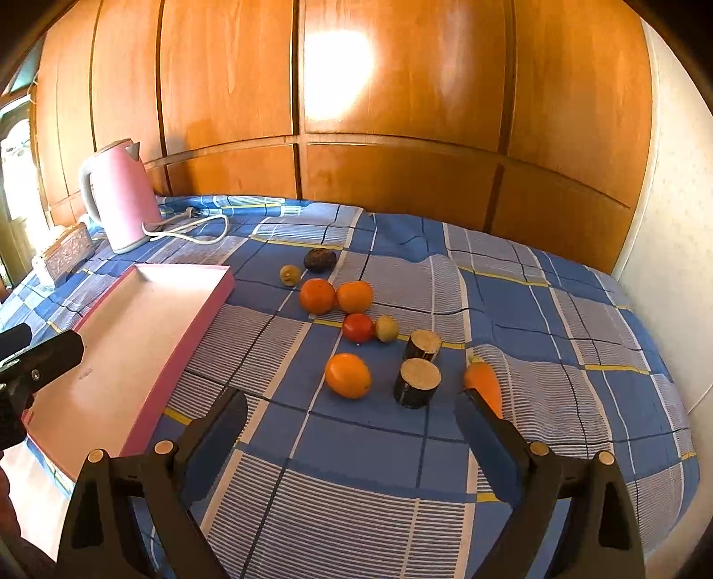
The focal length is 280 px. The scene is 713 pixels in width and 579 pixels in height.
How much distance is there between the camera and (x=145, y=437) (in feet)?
0.527

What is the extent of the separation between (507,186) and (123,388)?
0.660m

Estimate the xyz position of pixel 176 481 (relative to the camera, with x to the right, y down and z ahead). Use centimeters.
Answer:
(-4.8, 4.7, 5.3)

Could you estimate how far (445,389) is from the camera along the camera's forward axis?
0.229 metres

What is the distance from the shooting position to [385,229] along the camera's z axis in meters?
0.448

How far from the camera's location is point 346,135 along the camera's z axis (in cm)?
44.1

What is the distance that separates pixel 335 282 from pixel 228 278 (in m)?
0.137

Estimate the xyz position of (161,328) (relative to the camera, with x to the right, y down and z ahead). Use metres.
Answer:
(-0.222, 0.021, 0.268)

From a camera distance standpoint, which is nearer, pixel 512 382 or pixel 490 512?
pixel 490 512

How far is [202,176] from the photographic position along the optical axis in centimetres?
52.8

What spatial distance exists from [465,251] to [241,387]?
0.377 m

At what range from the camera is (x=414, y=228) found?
0.446 metres

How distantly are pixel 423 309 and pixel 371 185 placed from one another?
0.997 ft

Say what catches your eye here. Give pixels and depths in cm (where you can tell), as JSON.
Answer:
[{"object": "red tomato", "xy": [358, 327], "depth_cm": 26.6}, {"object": "white wall", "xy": [678, 267]}, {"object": "carrot", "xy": [484, 383], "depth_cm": 20.6}, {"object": "dark avocado", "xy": [320, 259], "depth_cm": 36.1}, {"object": "pink-rimmed white tray", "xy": [196, 320], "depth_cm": 24.6}]

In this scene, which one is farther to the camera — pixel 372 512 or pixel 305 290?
pixel 305 290

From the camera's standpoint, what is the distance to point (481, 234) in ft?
1.477

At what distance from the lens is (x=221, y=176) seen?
1.721 feet
